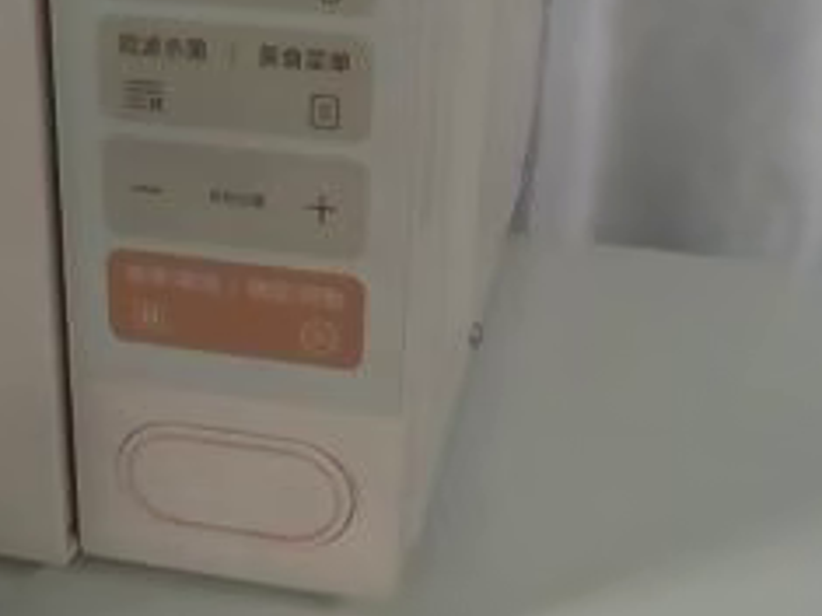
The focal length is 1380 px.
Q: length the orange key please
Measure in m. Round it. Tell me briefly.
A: About 0.06 m.
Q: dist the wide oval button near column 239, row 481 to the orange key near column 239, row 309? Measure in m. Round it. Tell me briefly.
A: Approximately 0.05 m.
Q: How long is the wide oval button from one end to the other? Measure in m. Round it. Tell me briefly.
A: 0.06 m or so.
